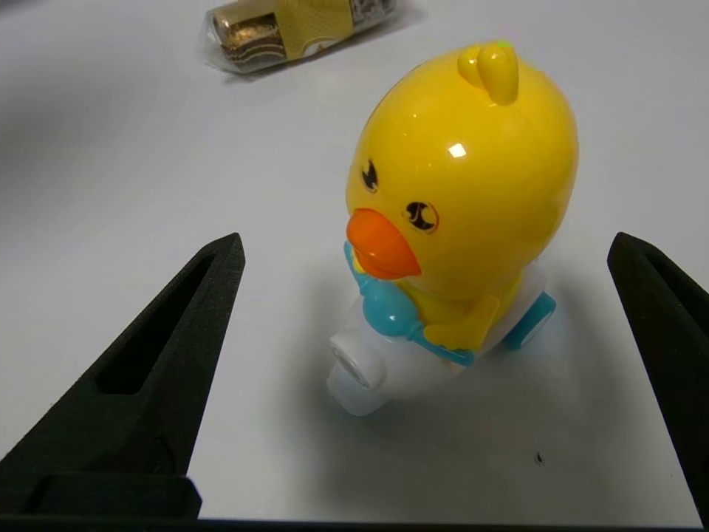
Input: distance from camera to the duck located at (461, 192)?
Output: 9.5 cm.
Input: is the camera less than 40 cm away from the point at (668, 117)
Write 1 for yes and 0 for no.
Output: 1
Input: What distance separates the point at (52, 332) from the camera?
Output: 21.4 cm.
